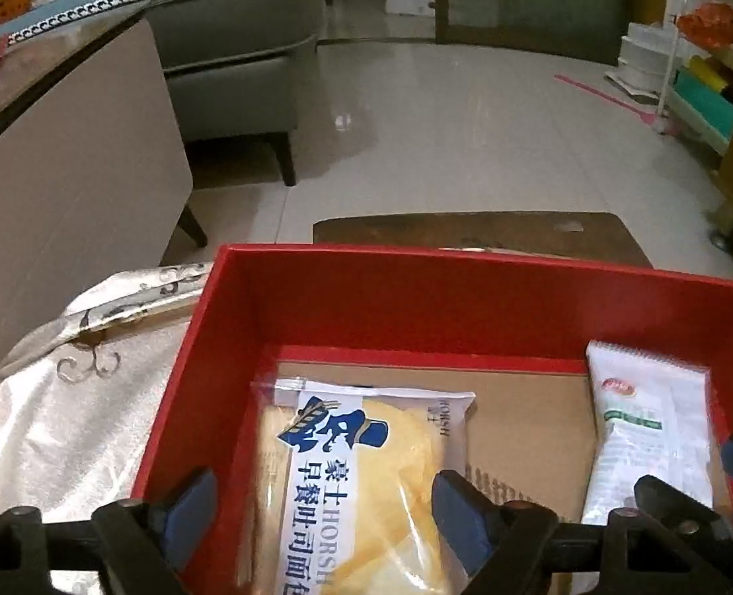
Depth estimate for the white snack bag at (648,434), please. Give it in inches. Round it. approx. 7 inches
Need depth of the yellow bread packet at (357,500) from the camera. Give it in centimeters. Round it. approx. 17 centimeters
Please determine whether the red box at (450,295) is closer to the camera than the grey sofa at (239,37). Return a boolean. true
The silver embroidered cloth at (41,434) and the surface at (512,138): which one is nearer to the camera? the silver embroidered cloth at (41,434)
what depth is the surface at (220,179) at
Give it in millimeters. approx. 884 millimeters
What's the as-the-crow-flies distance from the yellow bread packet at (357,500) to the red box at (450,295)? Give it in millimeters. approx. 99 millimeters
